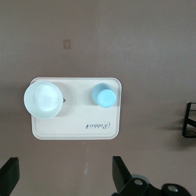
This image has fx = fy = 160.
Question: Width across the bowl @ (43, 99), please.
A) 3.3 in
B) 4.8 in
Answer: B

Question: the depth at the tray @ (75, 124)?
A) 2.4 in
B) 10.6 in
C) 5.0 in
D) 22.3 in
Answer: D

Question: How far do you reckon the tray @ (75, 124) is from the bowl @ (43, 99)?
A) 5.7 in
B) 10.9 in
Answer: A

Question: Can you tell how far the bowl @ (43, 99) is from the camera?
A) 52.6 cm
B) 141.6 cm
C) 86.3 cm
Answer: A

